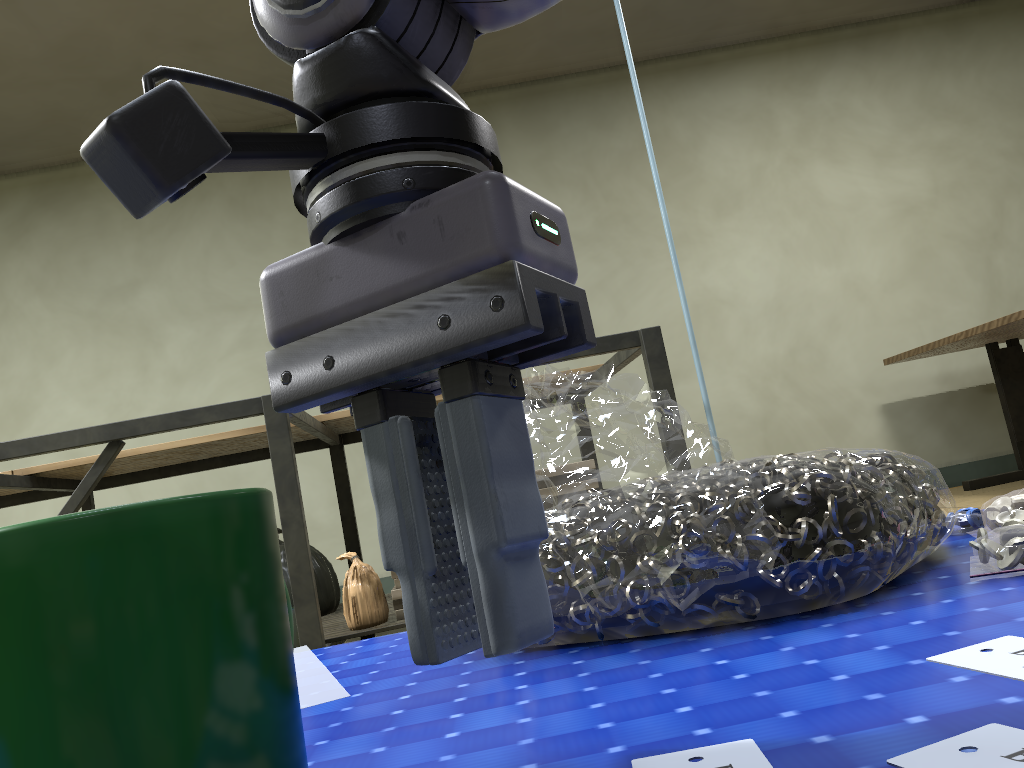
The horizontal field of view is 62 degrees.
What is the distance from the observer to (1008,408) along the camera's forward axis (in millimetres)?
4466

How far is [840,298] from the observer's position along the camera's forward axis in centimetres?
497.4

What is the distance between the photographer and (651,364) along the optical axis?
7.301 feet

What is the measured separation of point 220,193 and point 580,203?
2.133m

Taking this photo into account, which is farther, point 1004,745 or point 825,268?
point 825,268

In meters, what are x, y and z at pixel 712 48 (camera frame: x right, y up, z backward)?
(1.221, 2.043, -5.169)

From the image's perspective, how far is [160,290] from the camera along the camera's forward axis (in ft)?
16.233

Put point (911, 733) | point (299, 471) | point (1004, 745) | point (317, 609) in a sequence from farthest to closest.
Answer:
point (299, 471) → point (317, 609) → point (911, 733) → point (1004, 745)

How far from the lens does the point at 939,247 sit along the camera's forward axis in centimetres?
501.9

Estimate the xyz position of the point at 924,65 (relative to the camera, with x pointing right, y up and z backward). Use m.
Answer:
(2.510, 1.938, -5.166)

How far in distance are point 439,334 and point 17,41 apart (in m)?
4.485

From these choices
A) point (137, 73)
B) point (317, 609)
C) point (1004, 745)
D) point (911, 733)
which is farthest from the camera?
point (137, 73)

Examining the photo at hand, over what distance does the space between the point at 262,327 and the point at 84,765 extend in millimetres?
4949

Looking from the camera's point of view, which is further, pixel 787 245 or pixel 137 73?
pixel 787 245

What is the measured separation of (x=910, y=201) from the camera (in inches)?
198.97

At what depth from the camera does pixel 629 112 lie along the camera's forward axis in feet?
16.771

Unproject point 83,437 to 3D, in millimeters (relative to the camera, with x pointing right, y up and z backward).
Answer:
(-1063, -133, -2106)

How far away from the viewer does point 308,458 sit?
4829 millimetres

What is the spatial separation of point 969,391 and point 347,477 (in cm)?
365.9

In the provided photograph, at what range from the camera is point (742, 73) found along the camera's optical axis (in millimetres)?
5150

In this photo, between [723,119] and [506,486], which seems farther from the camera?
[723,119]

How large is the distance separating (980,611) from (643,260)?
15.620 feet

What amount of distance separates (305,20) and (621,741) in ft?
0.808
